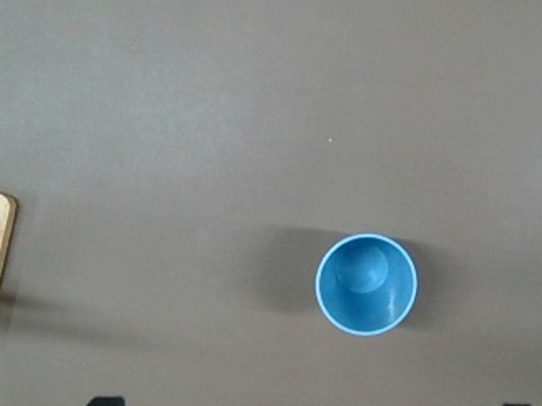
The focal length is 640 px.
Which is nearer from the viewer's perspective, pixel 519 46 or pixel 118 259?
pixel 519 46

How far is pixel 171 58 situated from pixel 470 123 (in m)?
0.287

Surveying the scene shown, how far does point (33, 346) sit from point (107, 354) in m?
0.070

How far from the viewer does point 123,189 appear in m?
0.617

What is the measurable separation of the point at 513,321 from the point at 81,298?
0.408 m

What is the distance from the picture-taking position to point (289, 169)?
0.598m

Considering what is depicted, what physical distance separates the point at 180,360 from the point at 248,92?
10.25 inches

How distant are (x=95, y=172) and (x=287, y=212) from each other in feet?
0.601

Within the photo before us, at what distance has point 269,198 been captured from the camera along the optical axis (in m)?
0.601

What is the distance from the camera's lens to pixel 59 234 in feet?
2.050

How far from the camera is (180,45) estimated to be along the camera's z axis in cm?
60.7

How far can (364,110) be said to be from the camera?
0.588m

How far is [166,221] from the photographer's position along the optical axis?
613mm

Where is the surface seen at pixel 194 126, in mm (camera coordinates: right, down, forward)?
(-70, -71, 607)

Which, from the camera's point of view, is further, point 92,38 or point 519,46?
point 92,38

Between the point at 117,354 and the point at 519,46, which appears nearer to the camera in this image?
the point at 519,46

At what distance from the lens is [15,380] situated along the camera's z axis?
633 millimetres

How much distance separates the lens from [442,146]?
58.1 cm

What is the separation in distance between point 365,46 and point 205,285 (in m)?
0.270

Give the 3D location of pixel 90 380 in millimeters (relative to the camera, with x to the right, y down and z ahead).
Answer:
(-167, 168, 625)

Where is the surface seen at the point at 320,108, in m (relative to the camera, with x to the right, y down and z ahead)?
(0.047, -0.088, 0.593)
